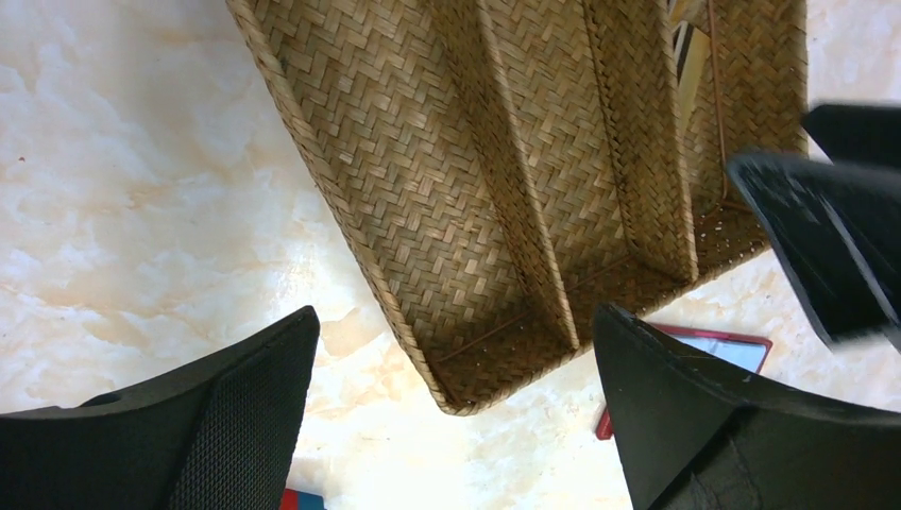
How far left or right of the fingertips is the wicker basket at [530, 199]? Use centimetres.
3.4cm to the right.
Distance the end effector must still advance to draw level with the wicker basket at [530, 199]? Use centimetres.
8.0cm.
